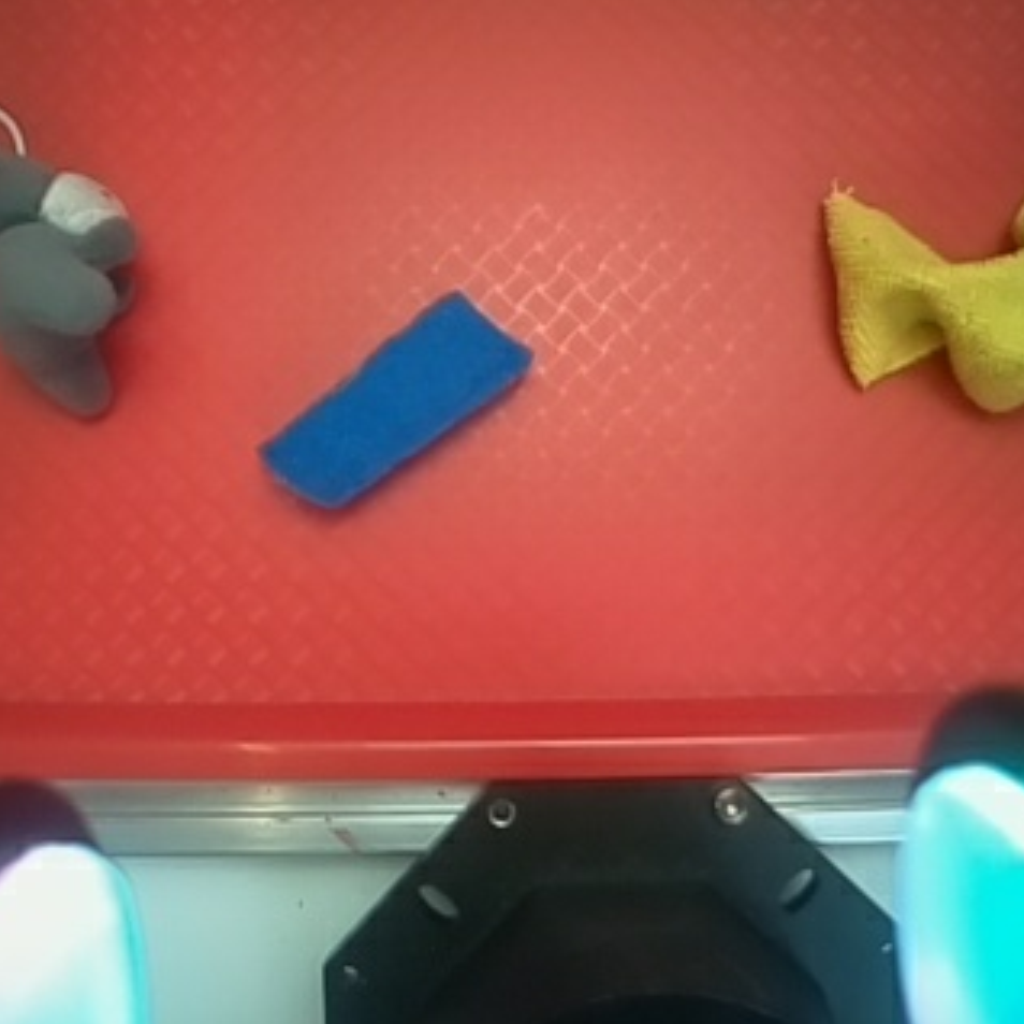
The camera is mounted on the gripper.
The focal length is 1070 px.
The grey plush toy — depth in mm? Just the number. 266
Is the blue sponge's width bigger than 60 mm? Return a boolean. False
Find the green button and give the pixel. Not in this picture.
